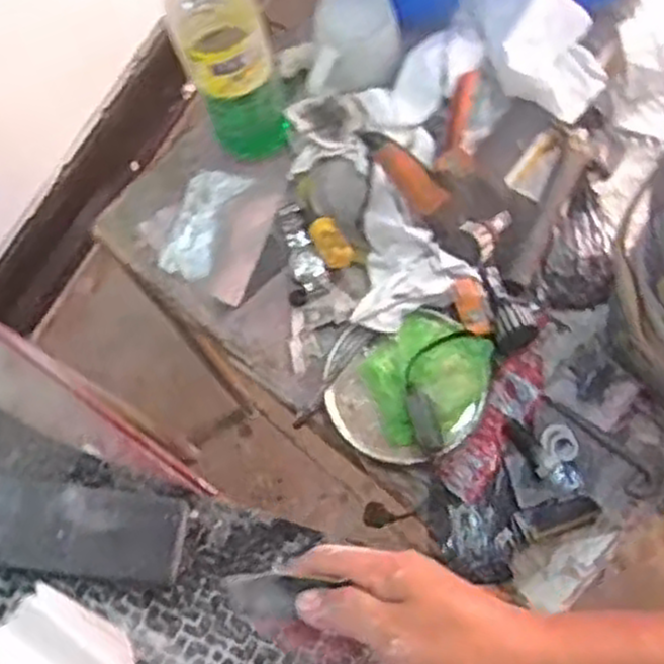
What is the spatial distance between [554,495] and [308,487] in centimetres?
75.9

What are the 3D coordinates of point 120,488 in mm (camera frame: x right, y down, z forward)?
(-148, 111, 578)

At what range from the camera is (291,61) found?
90.1 centimetres

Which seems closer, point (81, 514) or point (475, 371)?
point (81, 514)

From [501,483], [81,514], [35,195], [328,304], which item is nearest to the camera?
[81,514]

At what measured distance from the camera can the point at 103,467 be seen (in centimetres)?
59.2

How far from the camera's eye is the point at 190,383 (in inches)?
68.00

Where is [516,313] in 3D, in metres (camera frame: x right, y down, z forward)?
(0.174, -0.017, 0.747)

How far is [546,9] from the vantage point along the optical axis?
0.778 metres

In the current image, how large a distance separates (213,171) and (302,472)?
713mm

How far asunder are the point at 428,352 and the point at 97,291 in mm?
1101

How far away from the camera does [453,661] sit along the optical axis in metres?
0.393

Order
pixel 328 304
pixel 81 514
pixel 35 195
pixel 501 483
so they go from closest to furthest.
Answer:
pixel 81 514
pixel 501 483
pixel 328 304
pixel 35 195

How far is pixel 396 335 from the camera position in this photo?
76.2 cm

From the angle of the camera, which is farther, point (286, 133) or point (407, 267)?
point (286, 133)

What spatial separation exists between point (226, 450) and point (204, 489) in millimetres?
978

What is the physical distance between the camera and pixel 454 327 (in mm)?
757

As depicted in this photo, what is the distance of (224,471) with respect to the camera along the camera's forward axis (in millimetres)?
1512

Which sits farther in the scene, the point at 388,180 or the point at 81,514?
the point at 388,180

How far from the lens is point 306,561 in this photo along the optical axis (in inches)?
17.24

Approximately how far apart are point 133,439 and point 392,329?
0.266m

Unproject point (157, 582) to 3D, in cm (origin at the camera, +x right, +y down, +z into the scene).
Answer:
(-11.6, 16.8, 54.3)

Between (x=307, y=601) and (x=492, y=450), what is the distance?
34.6 centimetres
